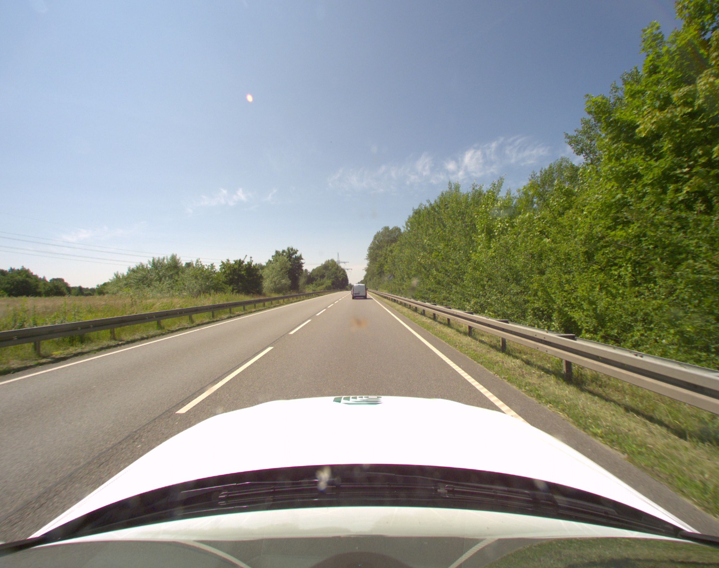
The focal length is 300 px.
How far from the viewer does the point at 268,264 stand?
4533 centimetres

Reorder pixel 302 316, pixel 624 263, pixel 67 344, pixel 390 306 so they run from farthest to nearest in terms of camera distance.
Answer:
pixel 390 306 → pixel 302 316 → pixel 67 344 → pixel 624 263

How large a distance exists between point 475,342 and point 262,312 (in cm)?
1383

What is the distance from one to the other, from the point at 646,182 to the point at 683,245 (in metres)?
3.16

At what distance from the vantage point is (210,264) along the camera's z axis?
93.3 ft

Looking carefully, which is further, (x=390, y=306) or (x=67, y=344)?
(x=390, y=306)

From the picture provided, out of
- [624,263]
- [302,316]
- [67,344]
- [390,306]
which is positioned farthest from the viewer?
[390,306]

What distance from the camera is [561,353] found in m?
4.14

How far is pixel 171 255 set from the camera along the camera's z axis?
39045 millimetres

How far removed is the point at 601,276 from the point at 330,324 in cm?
850

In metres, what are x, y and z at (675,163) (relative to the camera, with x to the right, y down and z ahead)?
(4.23, -1.59, 4.07)

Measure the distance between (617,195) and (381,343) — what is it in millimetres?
6939

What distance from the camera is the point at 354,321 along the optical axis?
12.9 metres

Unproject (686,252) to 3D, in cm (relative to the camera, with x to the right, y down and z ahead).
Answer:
(479, -45, 446)

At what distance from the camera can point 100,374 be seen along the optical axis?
516 cm

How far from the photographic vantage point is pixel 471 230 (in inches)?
649

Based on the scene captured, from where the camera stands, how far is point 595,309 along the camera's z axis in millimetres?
6690

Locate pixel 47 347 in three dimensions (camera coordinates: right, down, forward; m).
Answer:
(-7.14, 1.43, 6.65)

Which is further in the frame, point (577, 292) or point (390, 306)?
point (390, 306)

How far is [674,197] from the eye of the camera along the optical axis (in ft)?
19.1

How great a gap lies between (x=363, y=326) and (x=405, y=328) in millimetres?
1544

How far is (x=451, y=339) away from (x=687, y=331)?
4445mm

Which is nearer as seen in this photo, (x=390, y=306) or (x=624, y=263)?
(x=624, y=263)
